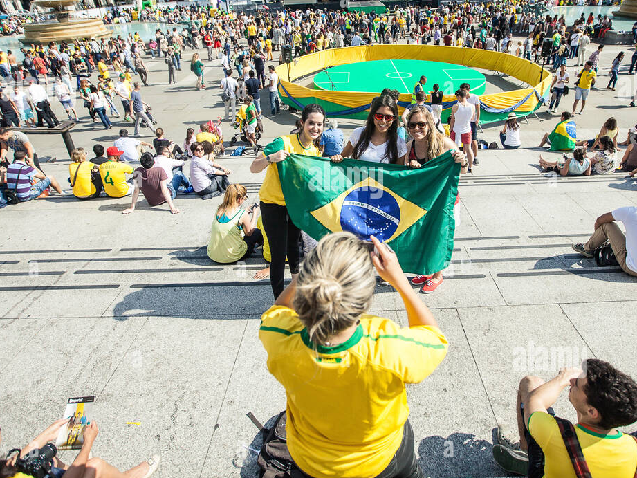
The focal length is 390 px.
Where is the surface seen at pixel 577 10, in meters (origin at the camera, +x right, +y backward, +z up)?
(27.57, -38.35, 24.41)

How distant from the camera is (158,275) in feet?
17.4

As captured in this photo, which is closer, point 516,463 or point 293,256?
point 516,463

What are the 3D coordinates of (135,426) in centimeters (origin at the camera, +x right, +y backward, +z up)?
(-143, -332, -146)

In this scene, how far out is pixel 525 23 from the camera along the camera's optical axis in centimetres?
2909

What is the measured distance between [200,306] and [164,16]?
5246 centimetres

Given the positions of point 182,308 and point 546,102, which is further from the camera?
point 546,102

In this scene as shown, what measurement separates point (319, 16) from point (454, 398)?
119ft

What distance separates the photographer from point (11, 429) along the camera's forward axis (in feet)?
11.1

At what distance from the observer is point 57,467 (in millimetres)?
2775

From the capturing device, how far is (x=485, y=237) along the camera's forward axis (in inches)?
223

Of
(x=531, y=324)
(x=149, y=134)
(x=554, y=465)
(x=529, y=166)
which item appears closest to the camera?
(x=554, y=465)

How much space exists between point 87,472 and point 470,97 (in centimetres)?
984

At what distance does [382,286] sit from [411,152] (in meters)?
1.62

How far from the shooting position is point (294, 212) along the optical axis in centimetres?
411

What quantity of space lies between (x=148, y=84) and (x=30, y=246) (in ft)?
58.7

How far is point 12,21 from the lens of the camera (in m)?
52.3

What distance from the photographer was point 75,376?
151 inches

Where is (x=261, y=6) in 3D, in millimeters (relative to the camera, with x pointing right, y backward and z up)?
(-7411, -50672, 30915)

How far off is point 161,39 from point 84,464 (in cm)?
2988

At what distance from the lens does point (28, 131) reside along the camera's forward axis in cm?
992

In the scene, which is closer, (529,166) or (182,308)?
(182,308)

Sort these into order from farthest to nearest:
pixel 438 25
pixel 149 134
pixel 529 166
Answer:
pixel 438 25, pixel 149 134, pixel 529 166
